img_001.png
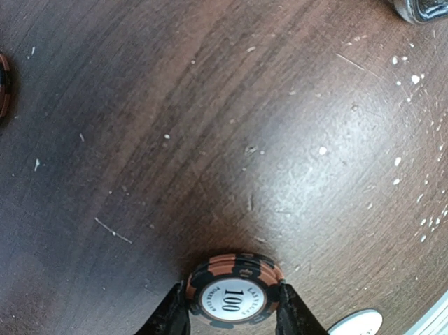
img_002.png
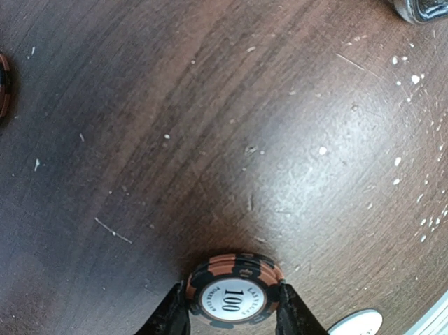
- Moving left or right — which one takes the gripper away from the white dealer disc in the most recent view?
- left
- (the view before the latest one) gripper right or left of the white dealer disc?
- left
